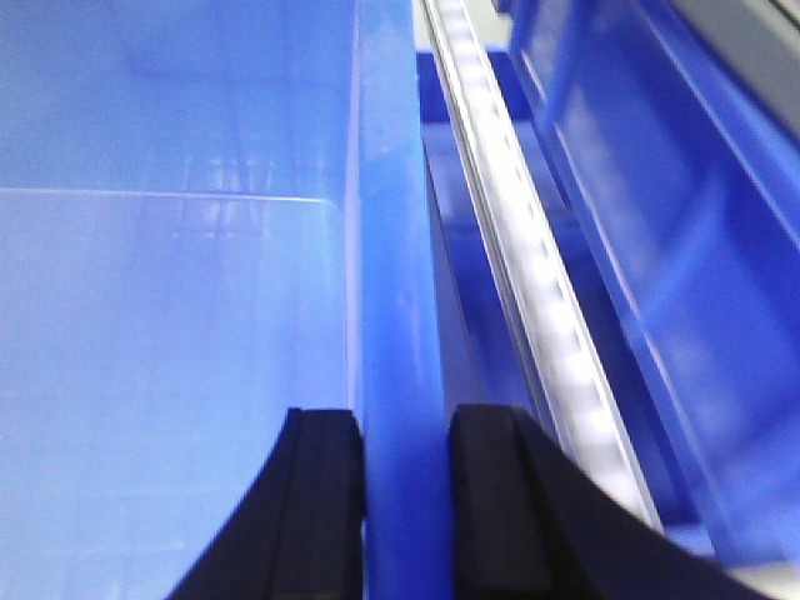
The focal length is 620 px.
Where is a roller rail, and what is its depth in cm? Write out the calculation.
Location: (525, 276)
Endpoints: (495, 284), (561, 259)
Span in pixels = sqrt((561 - 495)^2 + (284 - 259)^2) = 71 px
Physical span: about 4.9 cm
Distance = focal length * physical span / span in pixels = 620 * 4.9 / 71 = 42.8 cm
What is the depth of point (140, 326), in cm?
28.5
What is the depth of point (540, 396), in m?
0.378
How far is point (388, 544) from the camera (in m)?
0.097
